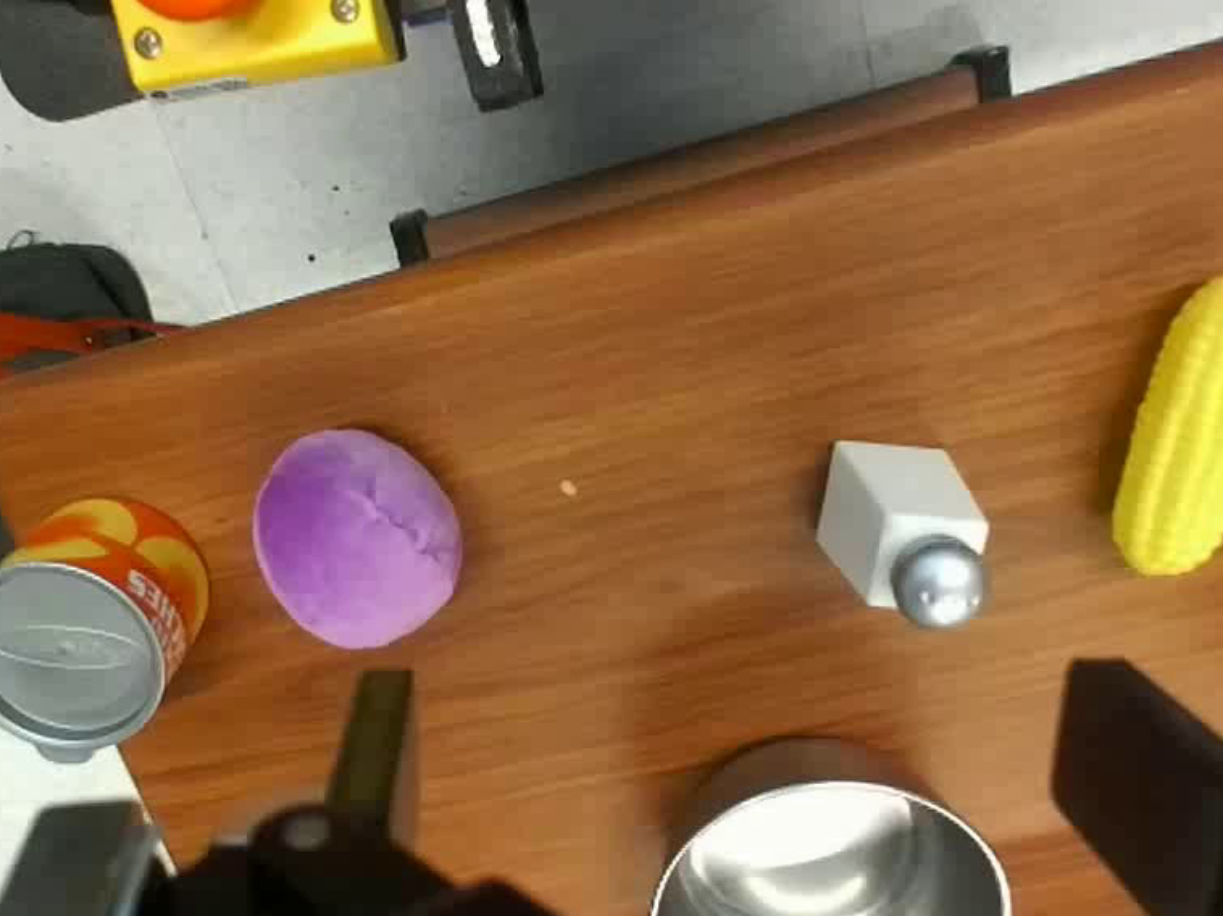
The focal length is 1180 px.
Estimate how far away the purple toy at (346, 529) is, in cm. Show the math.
Real size: about 6.5 cm
Opposite edges: (280, 456), (427, 619)
Apparent size = sqrt((427 - 280)^2 + (619 - 456)^2) = 219 px
Distance from the camera = focal length * real size / apparent size = 1180 * 6.5 / 219 = 35.0 cm
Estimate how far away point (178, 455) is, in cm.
39.1
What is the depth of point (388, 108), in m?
1.001
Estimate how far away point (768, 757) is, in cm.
41.4
